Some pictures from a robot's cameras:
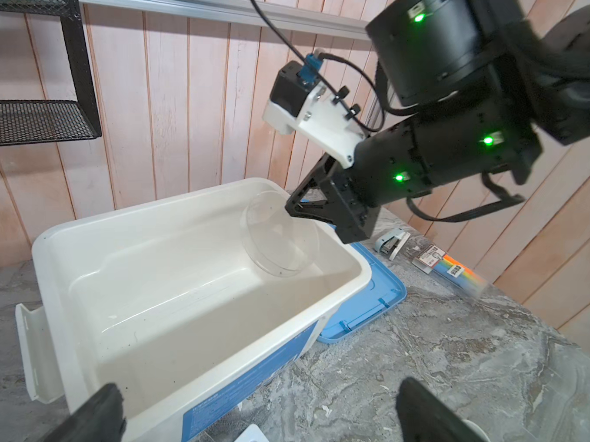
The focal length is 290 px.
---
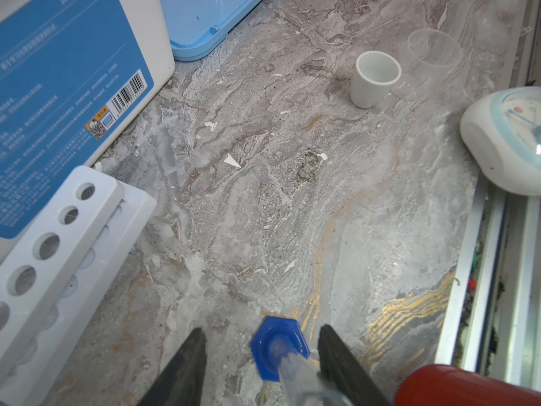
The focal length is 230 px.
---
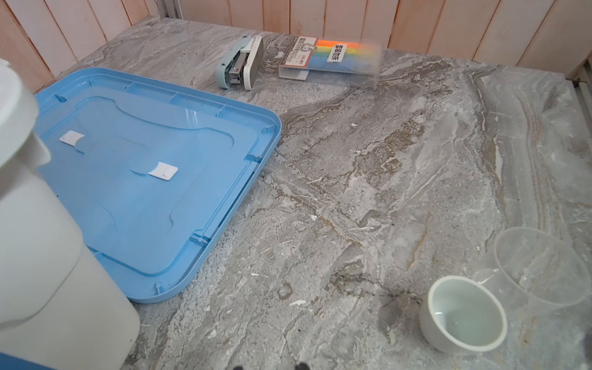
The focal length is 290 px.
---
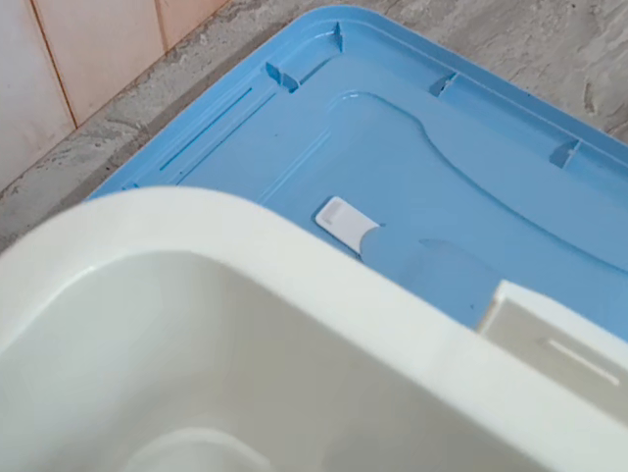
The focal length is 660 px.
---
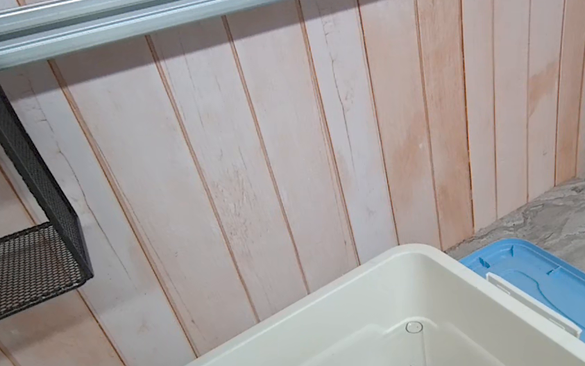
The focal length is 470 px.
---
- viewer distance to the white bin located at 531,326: 28.8 cm
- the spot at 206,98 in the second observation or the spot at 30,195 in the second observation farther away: The spot at 206,98 in the second observation
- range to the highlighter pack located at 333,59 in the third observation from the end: 42.9 cm
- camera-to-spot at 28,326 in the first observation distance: 23.1 cm
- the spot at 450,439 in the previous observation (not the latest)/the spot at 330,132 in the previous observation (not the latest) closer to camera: The spot at 450,439 in the previous observation (not the latest)
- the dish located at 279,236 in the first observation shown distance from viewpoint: 47.5 cm
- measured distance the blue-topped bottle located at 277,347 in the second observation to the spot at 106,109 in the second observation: 23.6 cm
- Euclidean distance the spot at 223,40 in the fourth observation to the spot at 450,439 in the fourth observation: 32.3 cm
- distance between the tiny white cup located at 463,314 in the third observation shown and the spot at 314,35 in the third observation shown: 52.6 cm
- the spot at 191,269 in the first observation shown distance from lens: 45.5 cm
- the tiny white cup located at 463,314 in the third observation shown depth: 20.4 cm
